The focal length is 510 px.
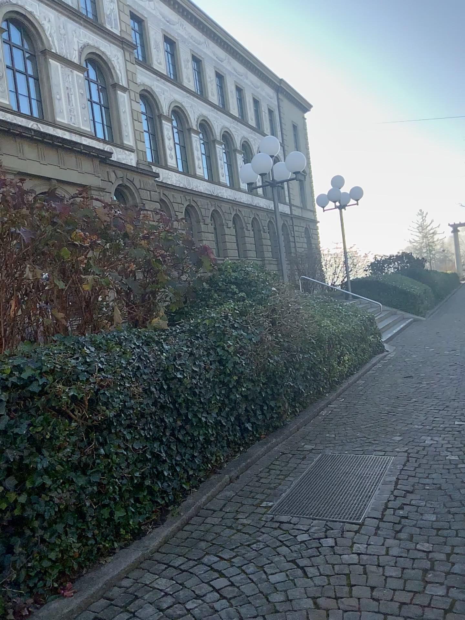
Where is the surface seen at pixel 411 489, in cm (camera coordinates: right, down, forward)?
(131, 135, 373)

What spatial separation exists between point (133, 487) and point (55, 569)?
766 mm

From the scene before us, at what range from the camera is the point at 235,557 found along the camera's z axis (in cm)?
302

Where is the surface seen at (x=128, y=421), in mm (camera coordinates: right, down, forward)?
(-706, 810, 3521)

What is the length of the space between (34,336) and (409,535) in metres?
3.10

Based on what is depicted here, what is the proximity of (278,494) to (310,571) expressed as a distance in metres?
1.09

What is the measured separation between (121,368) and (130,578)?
1.34 metres

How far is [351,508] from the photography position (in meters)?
3.51

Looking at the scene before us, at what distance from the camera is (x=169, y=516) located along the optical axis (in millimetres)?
3646

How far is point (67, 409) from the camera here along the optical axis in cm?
311

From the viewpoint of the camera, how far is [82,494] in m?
2.97

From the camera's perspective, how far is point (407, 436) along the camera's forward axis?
4910mm

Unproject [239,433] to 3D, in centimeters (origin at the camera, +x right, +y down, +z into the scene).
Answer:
(8, 126, 499)

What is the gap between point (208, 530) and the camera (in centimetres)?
339

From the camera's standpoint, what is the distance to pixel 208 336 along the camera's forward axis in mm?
4914

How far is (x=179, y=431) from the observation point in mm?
4098
